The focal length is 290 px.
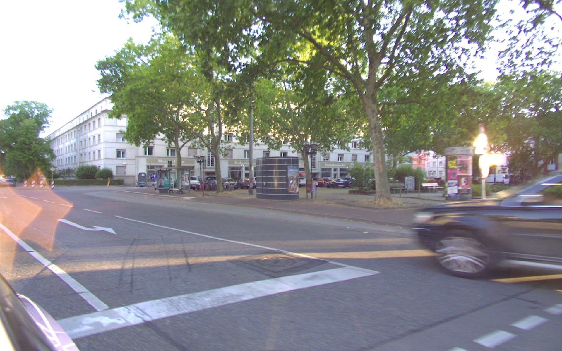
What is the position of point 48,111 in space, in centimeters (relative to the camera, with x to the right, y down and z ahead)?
(-4755, -1284, 6094)

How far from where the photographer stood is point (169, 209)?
1682cm

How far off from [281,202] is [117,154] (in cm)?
4788

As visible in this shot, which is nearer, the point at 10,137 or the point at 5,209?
the point at 5,209

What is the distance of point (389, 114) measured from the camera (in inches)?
837

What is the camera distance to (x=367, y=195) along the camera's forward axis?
23145 mm

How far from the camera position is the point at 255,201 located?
19.6m

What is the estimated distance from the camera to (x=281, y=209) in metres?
15.3

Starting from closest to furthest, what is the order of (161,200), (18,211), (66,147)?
(18,211)
(161,200)
(66,147)

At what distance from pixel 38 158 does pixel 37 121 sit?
8.00m

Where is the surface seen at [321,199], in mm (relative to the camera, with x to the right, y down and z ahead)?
(3085, 1677, 20027)

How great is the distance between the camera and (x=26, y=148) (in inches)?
2225

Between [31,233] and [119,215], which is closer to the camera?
[31,233]

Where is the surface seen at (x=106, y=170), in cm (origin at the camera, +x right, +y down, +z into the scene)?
(-2840, -59, 4888)

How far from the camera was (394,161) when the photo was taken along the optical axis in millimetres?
24824

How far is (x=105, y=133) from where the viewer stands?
53823mm

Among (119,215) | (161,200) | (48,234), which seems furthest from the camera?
(161,200)

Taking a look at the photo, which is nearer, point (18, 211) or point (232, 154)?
point (18, 211)

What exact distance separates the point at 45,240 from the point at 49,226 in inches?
105

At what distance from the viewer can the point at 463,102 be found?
17.9 meters

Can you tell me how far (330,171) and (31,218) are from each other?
5668 cm

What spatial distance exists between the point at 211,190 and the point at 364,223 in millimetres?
24221

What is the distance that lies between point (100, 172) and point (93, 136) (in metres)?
15.3
